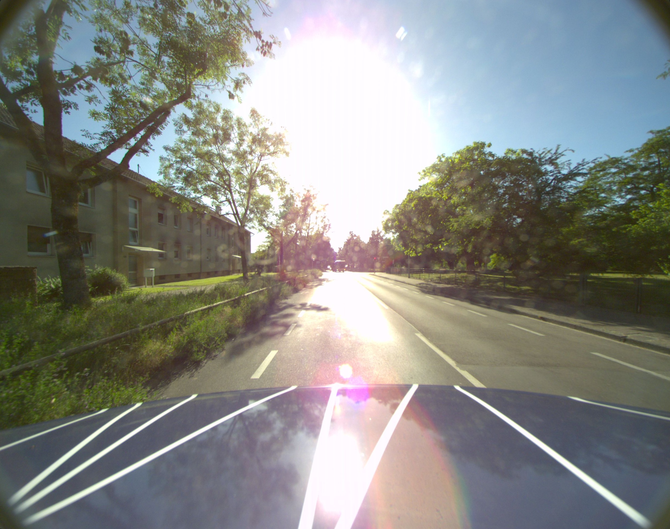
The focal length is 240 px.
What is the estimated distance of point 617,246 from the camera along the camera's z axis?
11227mm

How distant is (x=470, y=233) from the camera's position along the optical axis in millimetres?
13608

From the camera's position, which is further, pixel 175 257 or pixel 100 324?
pixel 175 257

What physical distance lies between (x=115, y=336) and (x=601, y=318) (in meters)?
11.8

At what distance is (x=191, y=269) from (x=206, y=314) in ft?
67.6

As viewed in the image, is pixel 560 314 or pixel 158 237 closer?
pixel 560 314

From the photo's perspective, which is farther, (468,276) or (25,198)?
(468,276)

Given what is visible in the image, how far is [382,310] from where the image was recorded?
27.7 ft

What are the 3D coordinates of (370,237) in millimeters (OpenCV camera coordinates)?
(11384, -9978, 79652)

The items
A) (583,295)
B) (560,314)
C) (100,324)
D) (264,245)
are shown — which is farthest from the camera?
(264,245)

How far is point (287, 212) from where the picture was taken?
21.7 m

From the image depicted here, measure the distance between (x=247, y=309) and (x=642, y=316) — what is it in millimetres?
11694

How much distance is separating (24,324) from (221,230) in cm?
2772

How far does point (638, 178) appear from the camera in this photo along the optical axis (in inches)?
1053

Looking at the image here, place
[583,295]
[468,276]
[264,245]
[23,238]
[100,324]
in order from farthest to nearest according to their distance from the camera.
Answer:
[264,245], [468,276], [23,238], [583,295], [100,324]

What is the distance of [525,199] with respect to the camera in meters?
12.1

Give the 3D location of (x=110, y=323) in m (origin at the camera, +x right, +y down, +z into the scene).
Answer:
(-4.22, 1.05, 4.39)

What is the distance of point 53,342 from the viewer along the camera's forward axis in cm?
347

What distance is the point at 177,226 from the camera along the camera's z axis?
2110 centimetres

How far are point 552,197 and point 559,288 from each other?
496cm

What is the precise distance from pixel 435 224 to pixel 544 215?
7.83 metres

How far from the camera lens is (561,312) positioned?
7.90 metres

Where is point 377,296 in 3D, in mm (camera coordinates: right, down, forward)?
(2139, 1547, 12322)
